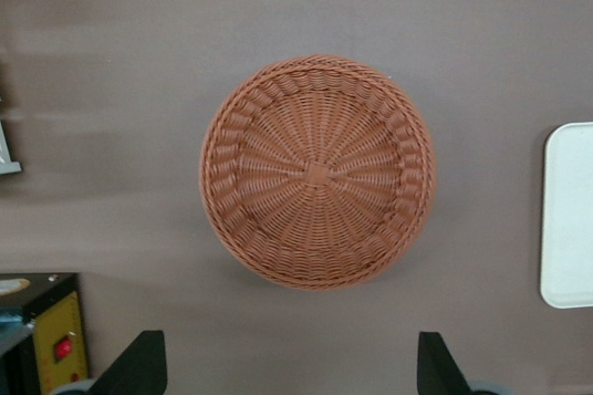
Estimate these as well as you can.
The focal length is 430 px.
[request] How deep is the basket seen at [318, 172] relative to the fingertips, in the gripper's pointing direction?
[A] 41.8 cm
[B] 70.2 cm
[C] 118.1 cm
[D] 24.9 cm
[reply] A
